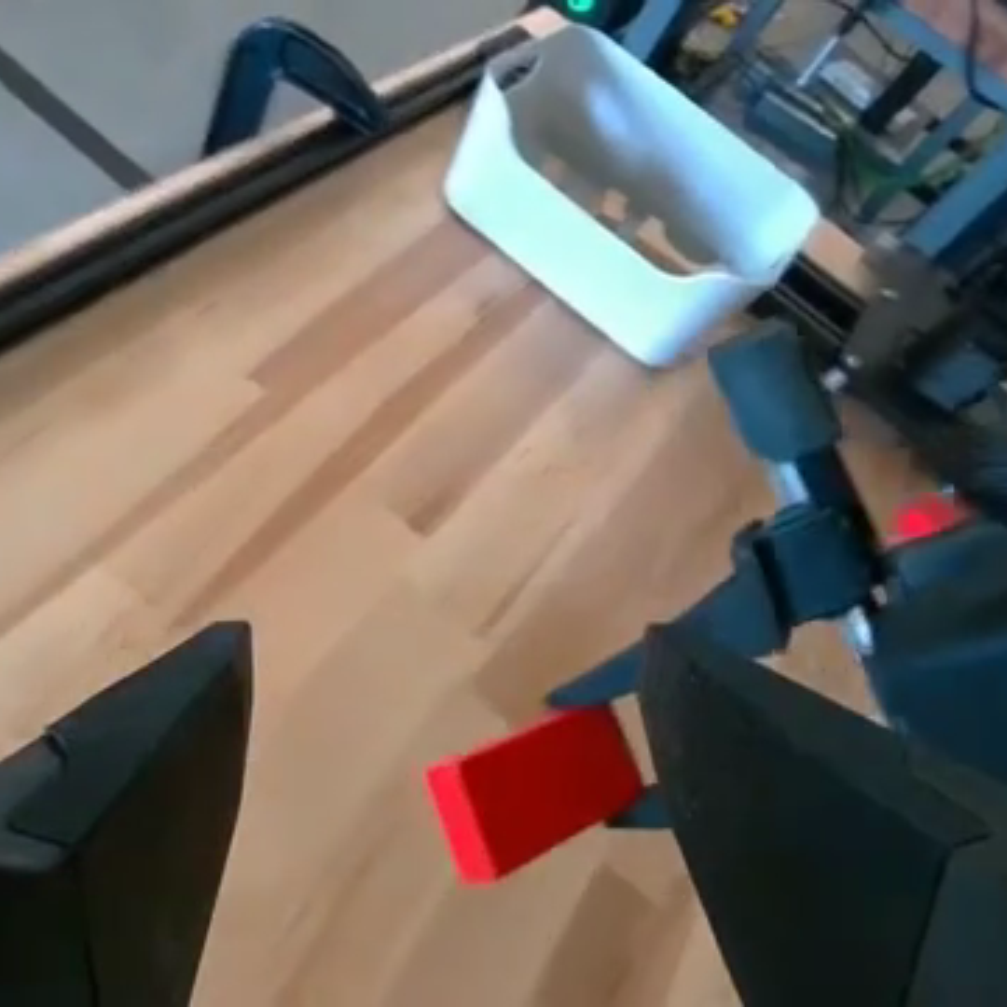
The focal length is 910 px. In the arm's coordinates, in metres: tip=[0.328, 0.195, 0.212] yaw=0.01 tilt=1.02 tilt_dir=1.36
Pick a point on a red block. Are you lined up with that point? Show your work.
Red block: at (549, 781)
Where the gripper would land if it went straight down: (171, 975)
Offset right in the picture: about 0.080 m
Offset up in the picture: about 0.036 m
Picture right, in the arm's axes = (cos(yaw), sin(yaw)) = (cos(0.01), sin(0.01)) = (1.000, 0.010)
Picture up, in the arm's axes = (-sin(yaw), cos(yaw)) = (-0.010, 1.000)
Move = offset right * picture right + offset up * picture up = 0.080 * (1.000, 0.010) + 0.036 * (-0.010, 1.000) = (0.080, 0.037) m
New position = tip + move = (0.328, 0.195) + (0.080, 0.037) = (0.408, 0.232) m
Length of the move = sqrt(0.080^2 + 0.037^2) = 0.088 m
Lined up (within 0.02 m)? 0.088 >= 0.02, so no
